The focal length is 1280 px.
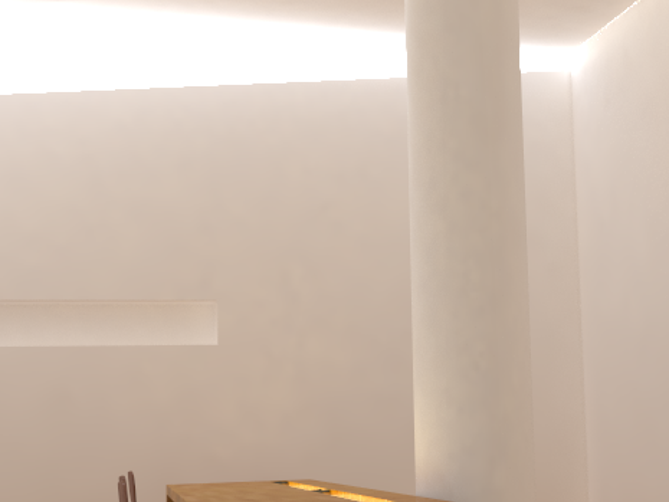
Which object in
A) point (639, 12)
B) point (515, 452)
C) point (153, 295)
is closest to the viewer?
point (515, 452)

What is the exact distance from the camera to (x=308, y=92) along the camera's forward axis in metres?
7.79

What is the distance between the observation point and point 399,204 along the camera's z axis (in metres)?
7.77

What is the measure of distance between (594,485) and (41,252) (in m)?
3.51

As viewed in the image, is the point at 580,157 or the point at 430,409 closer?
the point at 430,409

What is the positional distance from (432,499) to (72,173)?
4.06 m

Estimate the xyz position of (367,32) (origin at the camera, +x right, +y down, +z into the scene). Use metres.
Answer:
(0.20, -1.31, 7.66)

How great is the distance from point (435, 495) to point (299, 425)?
3149 mm

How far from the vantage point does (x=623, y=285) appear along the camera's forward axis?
23.5 ft

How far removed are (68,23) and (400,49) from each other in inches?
78.4

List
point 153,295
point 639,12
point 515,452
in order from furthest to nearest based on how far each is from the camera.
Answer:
point 153,295, point 639,12, point 515,452

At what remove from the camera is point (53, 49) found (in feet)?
25.3

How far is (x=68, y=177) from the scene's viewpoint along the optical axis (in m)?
7.49

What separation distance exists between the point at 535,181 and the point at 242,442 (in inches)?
94.9

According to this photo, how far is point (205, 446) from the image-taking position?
738cm

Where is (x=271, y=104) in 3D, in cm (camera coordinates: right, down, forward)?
(-37, -88, 774)

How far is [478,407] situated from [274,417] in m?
3.24

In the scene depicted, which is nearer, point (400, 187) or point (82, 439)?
point (82, 439)

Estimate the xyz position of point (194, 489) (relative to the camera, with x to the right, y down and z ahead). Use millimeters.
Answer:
(-623, 1078, 5857)

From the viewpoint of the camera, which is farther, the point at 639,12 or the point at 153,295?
the point at 153,295

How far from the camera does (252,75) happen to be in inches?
310

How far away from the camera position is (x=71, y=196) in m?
7.48

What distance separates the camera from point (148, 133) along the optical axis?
24.9 ft
